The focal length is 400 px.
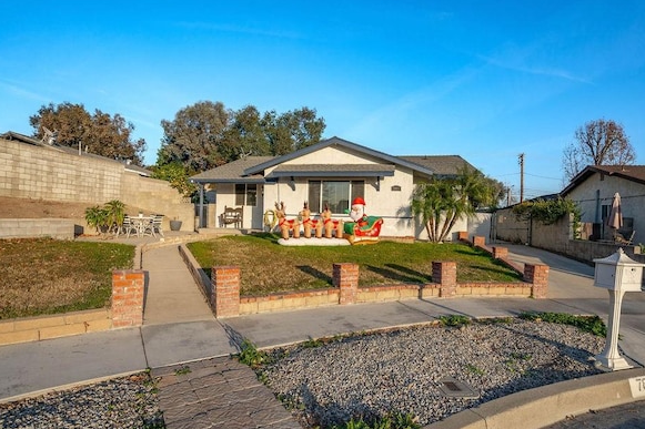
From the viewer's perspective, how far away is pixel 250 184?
19.9 meters

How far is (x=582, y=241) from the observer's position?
16.1 metres

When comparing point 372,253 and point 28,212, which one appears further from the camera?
point 28,212

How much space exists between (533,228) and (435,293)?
14.7 metres

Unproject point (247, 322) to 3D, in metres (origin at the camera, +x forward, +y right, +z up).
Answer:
(6.46, -1.22, -1.74)

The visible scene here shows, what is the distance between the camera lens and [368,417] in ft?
11.6

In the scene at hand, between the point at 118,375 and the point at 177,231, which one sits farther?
the point at 177,231

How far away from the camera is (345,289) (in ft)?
25.3

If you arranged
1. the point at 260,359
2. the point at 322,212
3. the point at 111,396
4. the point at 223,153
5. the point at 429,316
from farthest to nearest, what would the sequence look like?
the point at 223,153 → the point at 322,212 → the point at 429,316 → the point at 260,359 → the point at 111,396

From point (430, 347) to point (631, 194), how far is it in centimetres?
1747

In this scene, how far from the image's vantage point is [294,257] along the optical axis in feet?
36.6

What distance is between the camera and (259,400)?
3.74 m

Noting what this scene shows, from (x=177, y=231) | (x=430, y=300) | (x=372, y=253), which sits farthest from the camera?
(x=177, y=231)

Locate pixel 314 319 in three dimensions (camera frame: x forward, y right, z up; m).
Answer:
(6.69, -0.13, -1.77)

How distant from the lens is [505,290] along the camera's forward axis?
912 centimetres

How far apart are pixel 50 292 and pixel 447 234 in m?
13.8

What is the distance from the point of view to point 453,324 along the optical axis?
6625 millimetres

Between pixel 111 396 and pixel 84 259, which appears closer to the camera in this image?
pixel 111 396

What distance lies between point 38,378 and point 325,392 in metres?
2.98

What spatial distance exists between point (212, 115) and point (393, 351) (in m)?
41.0

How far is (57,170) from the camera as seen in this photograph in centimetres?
1865

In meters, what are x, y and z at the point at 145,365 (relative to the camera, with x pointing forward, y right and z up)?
(4.57, -2.02, -1.73)

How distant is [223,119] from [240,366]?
41.3m
